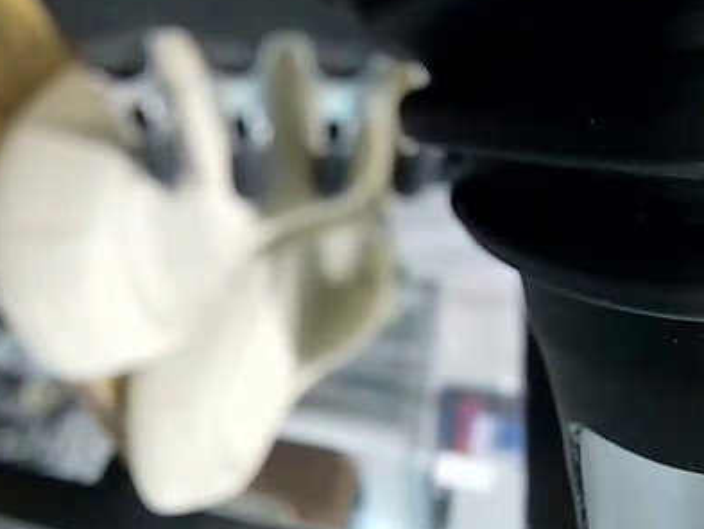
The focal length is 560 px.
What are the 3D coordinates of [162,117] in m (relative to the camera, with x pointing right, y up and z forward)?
(-0.050, 0.039, 0.148)

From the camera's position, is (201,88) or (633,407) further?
(201,88)

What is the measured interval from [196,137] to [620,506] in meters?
0.14

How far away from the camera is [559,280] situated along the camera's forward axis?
0.08 metres

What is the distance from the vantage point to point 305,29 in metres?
0.09

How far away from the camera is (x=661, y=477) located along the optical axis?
3.72 inches

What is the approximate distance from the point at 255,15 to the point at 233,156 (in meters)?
0.10

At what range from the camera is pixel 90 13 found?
0.09 m

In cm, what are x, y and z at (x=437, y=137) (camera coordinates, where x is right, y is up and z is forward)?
(1.2, 1.8, 7.9)

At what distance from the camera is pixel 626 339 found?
0.283 feet

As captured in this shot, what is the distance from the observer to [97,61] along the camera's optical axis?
0.10 metres

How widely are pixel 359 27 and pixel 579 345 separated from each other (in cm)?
6.0

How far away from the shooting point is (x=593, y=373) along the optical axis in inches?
3.70

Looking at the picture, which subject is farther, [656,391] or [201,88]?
[201,88]

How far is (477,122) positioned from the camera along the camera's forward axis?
7.2 centimetres

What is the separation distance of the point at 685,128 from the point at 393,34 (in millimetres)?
37

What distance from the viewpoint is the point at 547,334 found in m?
0.10

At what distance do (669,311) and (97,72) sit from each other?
0.10 m

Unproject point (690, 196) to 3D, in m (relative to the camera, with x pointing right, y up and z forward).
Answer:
(0.041, 0.008, 0.071)

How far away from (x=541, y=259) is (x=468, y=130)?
0.02 m
